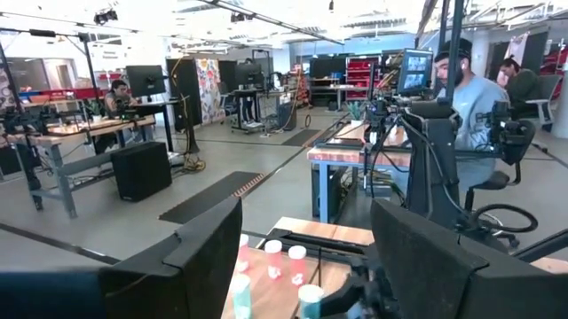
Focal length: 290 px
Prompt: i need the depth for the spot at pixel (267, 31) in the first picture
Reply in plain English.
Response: It's 5.88 meters away.

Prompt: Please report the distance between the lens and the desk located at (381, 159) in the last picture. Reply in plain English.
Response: Depth: 1.70 meters.

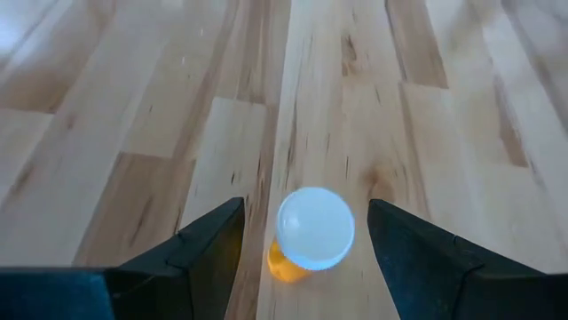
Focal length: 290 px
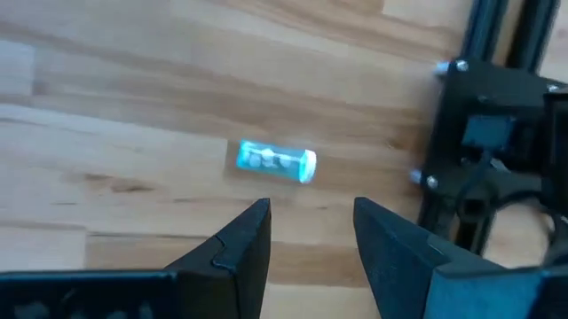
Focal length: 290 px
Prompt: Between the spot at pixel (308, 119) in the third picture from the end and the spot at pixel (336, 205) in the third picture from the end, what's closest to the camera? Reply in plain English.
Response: That's the spot at pixel (336, 205) in the third picture from the end.

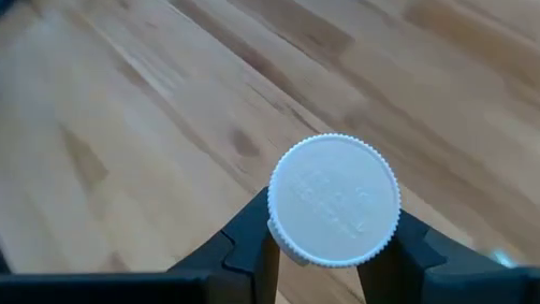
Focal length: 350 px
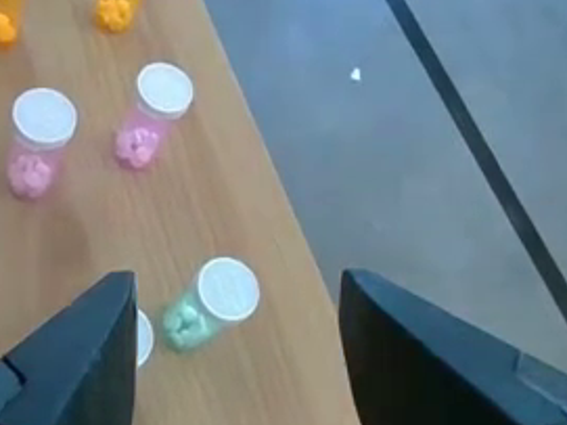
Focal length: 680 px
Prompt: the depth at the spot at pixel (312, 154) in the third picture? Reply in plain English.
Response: 0.25 meters.

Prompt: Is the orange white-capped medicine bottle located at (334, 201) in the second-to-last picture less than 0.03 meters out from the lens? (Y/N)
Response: N

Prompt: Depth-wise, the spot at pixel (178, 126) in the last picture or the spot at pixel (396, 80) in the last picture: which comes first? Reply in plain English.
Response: The spot at pixel (178, 126) in the last picture is nearer the lens.

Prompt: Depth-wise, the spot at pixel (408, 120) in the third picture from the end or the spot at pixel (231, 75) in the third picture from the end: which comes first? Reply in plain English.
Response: The spot at pixel (231, 75) in the third picture from the end is closer to the camera.

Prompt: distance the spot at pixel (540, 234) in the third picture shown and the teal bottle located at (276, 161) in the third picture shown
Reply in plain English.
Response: They're about 0.34 meters apart.

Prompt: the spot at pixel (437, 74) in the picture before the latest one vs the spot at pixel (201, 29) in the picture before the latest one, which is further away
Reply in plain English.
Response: The spot at pixel (201, 29) in the picture before the latest one is farther.

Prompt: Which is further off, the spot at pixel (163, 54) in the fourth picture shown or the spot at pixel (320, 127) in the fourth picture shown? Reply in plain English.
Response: The spot at pixel (163, 54) in the fourth picture shown is deeper.

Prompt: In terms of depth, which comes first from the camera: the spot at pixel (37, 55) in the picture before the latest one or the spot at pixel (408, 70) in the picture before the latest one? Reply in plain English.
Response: The spot at pixel (408, 70) in the picture before the latest one is closer.

